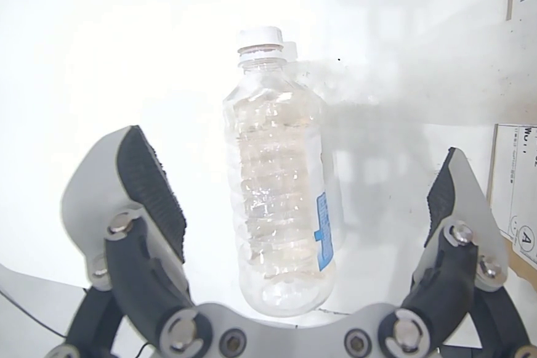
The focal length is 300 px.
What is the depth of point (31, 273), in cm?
27.6
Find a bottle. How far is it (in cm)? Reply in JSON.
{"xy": [279, 177], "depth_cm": 17.4}
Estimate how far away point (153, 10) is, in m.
0.228
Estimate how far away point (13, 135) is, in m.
0.256
